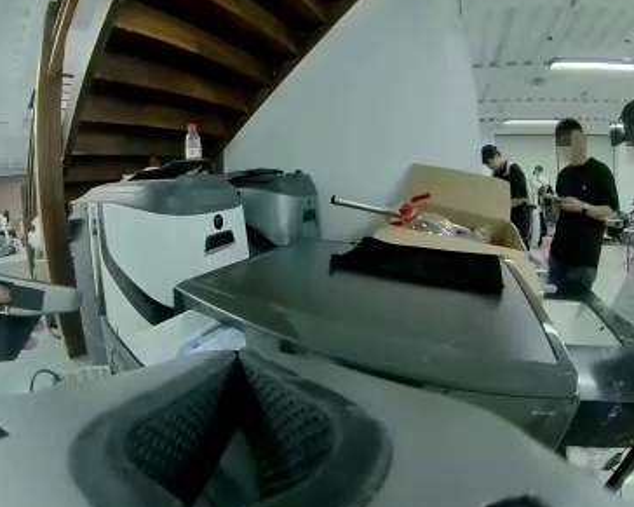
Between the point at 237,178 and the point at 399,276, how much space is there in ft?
3.58

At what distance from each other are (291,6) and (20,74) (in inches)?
120.56

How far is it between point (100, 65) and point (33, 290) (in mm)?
1294

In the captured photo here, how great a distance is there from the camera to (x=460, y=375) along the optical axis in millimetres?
249

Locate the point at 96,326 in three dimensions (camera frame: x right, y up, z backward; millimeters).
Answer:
(-807, -311, -765)

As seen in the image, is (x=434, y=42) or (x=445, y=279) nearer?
(x=445, y=279)

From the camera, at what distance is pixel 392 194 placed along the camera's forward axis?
5.257 feet

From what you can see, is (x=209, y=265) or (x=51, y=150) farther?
(x=51, y=150)

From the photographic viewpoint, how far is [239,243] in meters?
0.95

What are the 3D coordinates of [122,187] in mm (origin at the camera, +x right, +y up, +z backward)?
(-591, 197, -646)

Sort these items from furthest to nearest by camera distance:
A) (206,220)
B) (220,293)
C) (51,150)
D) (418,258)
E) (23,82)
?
1. (23,82)
2. (51,150)
3. (206,220)
4. (418,258)
5. (220,293)

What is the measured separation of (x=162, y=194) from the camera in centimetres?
65.4

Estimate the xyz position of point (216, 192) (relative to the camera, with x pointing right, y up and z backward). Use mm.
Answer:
(-330, 203, -817)

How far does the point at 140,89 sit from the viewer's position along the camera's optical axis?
100.6 centimetres

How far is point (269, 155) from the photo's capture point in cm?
180.6

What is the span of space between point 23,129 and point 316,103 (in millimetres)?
5239

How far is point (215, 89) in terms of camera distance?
4.542 feet

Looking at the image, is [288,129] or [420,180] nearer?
[420,180]

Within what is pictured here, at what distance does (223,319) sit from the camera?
0.38 meters

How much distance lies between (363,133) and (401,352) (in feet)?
5.00

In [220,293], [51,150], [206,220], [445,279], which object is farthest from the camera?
[51,150]

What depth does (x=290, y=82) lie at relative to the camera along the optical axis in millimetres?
1580

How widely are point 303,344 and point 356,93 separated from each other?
1.62 m
